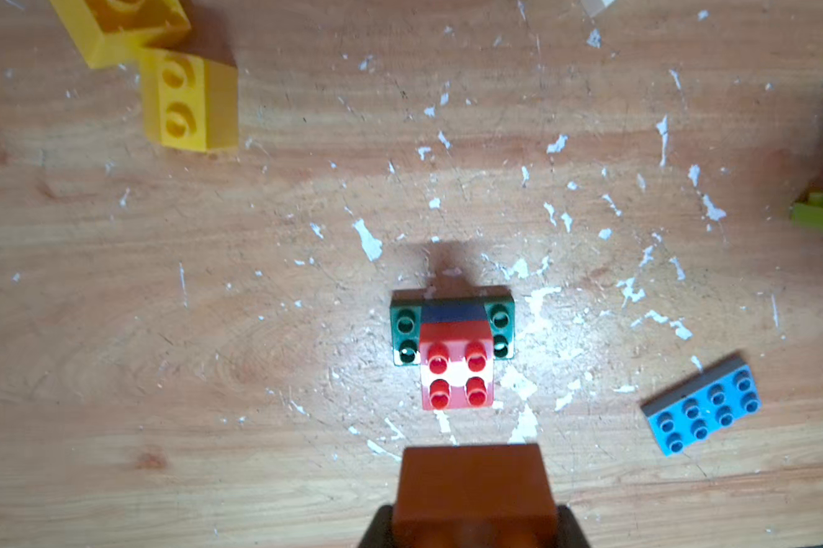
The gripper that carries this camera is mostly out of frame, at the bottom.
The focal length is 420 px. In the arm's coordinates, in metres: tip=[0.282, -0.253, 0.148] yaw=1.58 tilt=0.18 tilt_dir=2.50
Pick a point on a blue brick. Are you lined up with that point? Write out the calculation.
Blue brick: at (700, 408)
Spot straight below the gripper: (469, 525)
Offset right in the picture ≈ 0.147 m
Offset up in the picture ≈ -0.060 m, ignoring height (the point only appears above the landing spot because of the viewpoint)
Picture right, in the arm's axes = (cos(yaw), sin(yaw)) = (cos(1.58), sin(1.58)) = (-0.009, 1.000)
Picture up, in the arm's axes = (-sin(yaw), cos(yaw)) = (-1.000, -0.009)
Move = offset right × picture right + offset up × picture up = 0.147 × (-0.009, 1.000) + (-0.060) × (-1.000, -0.009) = (0.059, 0.148) m
New position = tip + move = (0.282, -0.253) + (0.059, 0.148) = (0.341, -0.105) m
Distance to move = √(0.059² + 0.148²) = 0.159 m
Lined up (within 0.02 m)? 0.159 ≥ 0.02, so no
